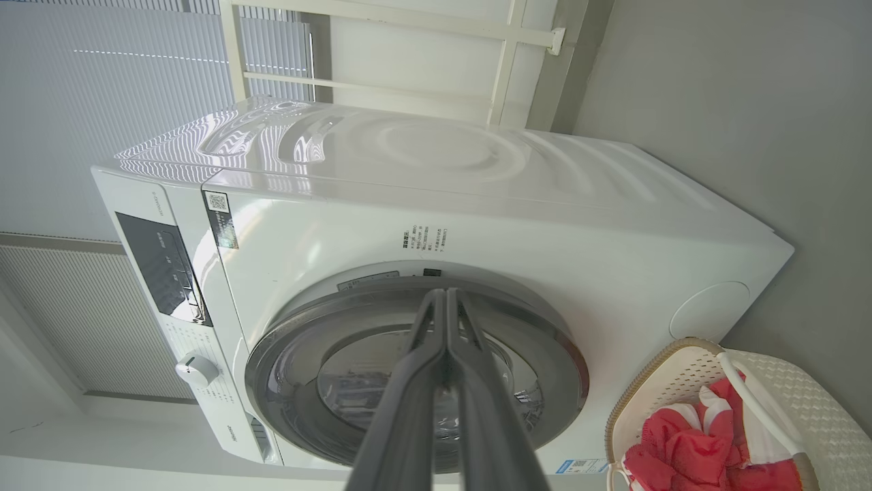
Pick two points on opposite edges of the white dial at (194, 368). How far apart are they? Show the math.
Physical span ≈ 5.8 cm
Edges: (183, 357), (209, 383)
Span in pixels = sqrt((209 - 183)^2 + (383 - 357)^2) = 37 px
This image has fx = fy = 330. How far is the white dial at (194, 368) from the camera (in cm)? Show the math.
Distance = focal length * physical span / span in pixels = 330 * 5.8 / 37 = 51.7 cm
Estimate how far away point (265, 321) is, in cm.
45.5
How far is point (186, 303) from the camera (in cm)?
45.1
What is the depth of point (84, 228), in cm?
143.7
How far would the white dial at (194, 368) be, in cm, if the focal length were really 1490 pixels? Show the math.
Distance = focal length * physical span / span in pixels = 1490 * 5.8 / 37 = 233.6 cm
